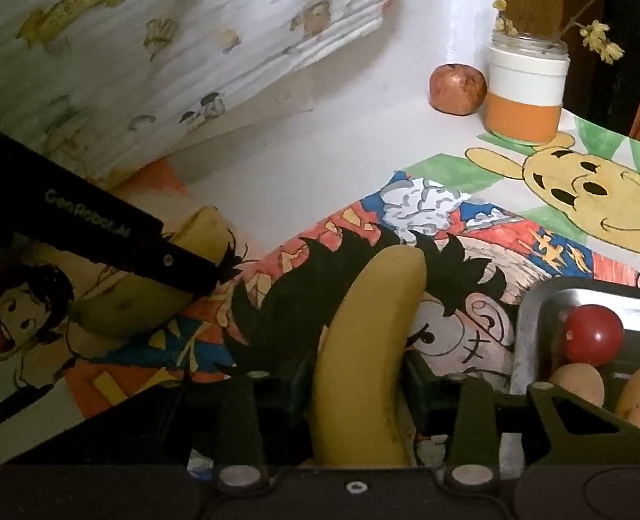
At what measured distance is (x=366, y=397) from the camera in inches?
4.32

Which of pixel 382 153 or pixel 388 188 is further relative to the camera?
pixel 382 153

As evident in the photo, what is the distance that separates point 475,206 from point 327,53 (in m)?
0.176

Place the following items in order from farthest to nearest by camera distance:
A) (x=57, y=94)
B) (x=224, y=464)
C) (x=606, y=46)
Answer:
(x=606, y=46) > (x=57, y=94) > (x=224, y=464)

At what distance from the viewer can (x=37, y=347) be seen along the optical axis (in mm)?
185

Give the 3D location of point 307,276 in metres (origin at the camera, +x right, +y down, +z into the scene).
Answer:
(-0.007, 0.009, 0.218)

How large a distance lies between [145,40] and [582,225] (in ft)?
1.085

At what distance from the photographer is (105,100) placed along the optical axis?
212 mm

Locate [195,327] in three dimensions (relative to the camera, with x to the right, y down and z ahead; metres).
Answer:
(-0.063, 0.034, 0.193)

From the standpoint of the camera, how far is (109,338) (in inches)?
7.37

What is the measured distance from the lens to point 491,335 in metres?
0.179

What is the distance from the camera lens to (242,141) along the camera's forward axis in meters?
0.335

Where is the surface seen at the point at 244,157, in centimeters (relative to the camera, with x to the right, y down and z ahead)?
(-6.7, -8.9, 33.5)

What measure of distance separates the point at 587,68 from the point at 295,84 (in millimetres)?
473

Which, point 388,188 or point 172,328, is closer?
point 172,328

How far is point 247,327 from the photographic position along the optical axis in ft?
0.629

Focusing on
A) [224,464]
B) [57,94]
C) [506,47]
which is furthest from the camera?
[506,47]

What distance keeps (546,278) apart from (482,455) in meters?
0.165

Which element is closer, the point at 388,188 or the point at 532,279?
the point at 532,279

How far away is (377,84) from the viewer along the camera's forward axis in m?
0.400

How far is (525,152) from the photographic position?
341 millimetres

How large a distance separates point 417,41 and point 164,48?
303 millimetres

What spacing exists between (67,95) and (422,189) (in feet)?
0.831
